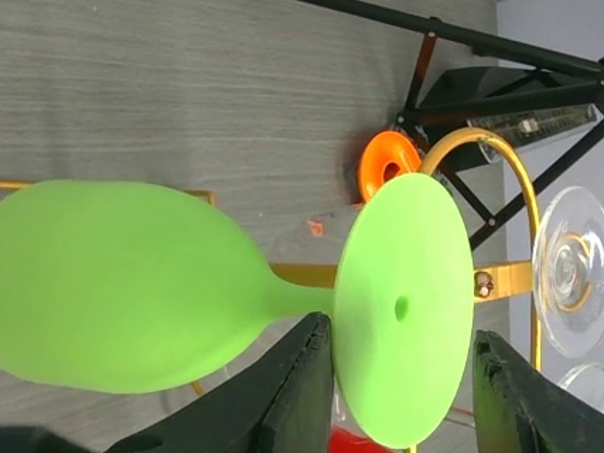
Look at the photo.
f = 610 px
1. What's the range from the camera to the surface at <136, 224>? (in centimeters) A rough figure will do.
The depth is 21 centimeters.
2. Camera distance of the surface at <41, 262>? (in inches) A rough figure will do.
8 inches.
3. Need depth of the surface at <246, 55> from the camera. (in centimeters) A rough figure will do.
55 centimeters.
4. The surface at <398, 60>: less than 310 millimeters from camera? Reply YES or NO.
NO
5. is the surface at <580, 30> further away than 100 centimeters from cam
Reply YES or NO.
NO
